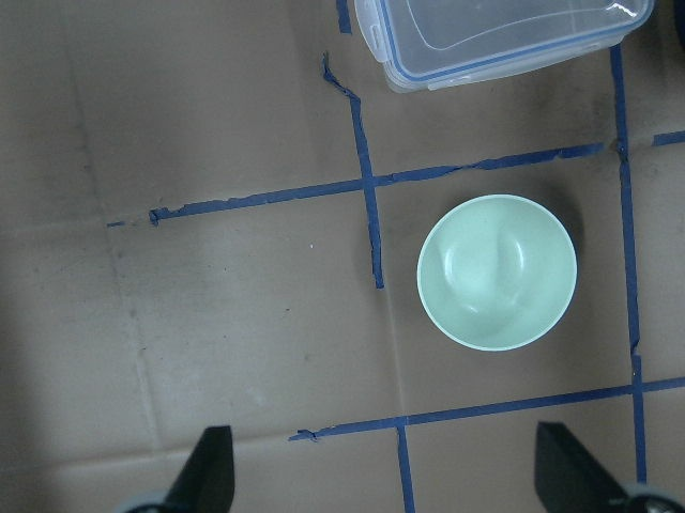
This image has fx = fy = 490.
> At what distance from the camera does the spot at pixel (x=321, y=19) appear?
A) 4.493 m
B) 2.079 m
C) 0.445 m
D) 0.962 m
C)
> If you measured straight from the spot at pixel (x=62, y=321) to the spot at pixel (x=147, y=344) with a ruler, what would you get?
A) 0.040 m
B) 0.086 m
B)
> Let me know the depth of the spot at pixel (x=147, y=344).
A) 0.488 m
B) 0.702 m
A)
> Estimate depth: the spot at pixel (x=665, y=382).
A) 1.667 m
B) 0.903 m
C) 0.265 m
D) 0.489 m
D)
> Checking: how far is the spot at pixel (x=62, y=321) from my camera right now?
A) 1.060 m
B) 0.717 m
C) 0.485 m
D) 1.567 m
C)
